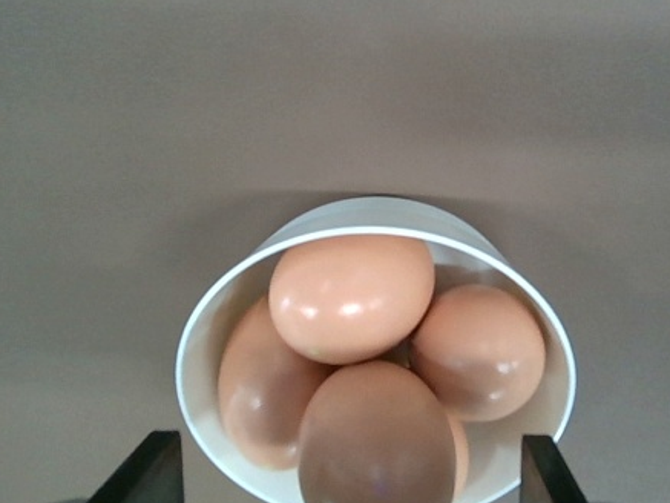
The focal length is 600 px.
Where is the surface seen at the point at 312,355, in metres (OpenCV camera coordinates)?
(-0.006, 0.030, 0.172)

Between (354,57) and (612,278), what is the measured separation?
11.7cm

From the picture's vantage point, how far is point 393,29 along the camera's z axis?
17.0 cm

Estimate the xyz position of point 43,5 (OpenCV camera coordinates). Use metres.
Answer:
(-0.084, -0.072, 0.178)

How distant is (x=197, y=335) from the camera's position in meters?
0.180

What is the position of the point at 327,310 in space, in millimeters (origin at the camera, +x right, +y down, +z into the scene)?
(-2, 16, 164)

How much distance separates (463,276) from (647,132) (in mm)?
74

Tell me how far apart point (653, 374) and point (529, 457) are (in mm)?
116

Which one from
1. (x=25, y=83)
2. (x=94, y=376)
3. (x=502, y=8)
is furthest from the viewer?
(x=94, y=376)

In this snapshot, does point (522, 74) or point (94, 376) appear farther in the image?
point (94, 376)

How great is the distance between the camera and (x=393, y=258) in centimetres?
16.8

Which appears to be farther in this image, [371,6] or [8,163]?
[8,163]

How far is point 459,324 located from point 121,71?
0.128 metres

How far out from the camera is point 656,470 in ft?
0.800

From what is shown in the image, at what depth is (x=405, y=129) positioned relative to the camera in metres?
0.184

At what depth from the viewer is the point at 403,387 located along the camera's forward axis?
16.5cm

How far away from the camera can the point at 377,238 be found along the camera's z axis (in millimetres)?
168

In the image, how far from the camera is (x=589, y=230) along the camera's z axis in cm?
19.3

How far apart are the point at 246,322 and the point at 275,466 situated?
0.152ft

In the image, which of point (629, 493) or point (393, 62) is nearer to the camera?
point (393, 62)

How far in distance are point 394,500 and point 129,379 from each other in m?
0.137

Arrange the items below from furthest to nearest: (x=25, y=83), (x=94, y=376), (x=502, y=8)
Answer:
(x=94, y=376)
(x=25, y=83)
(x=502, y=8)

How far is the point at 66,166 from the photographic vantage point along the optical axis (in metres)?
0.203
